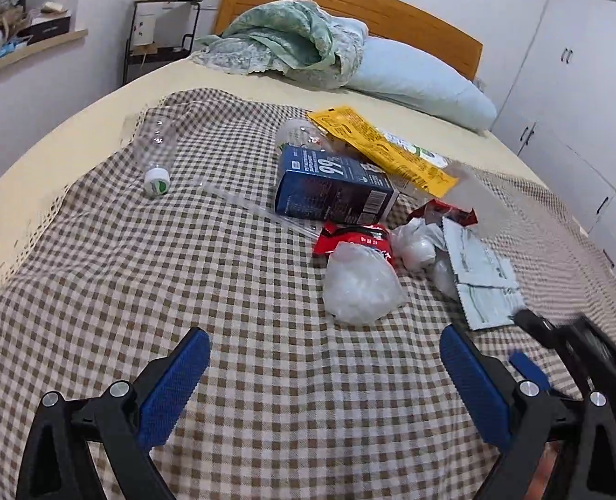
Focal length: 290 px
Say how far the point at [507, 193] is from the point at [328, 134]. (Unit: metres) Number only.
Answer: 0.638
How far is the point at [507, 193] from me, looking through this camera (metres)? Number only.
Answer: 0.679
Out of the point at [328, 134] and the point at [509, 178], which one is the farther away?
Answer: point at [509, 178]
